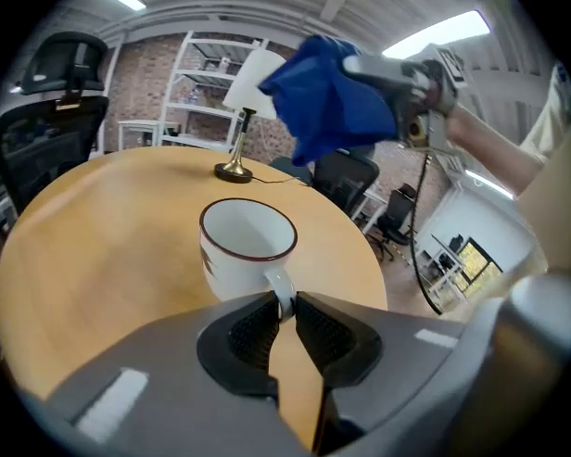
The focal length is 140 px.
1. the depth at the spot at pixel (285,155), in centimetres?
209.7 cm
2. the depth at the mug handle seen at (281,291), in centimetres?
9.9 cm
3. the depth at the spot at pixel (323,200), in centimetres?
57.1 cm
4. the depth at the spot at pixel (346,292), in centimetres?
20.2 cm
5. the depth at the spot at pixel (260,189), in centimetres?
42.5 cm
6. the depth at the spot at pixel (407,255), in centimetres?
243.6 cm
